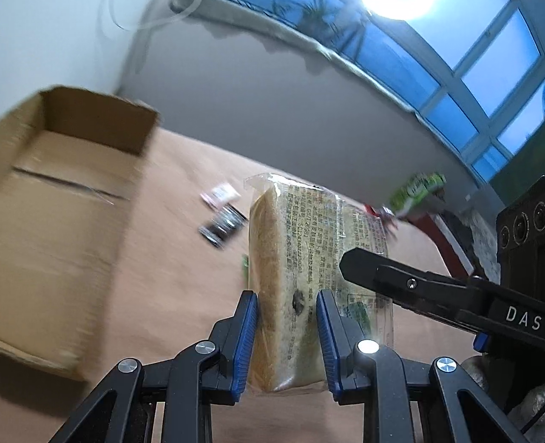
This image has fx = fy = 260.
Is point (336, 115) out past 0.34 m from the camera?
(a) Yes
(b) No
a

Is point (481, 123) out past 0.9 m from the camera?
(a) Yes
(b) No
a

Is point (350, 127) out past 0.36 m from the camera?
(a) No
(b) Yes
b

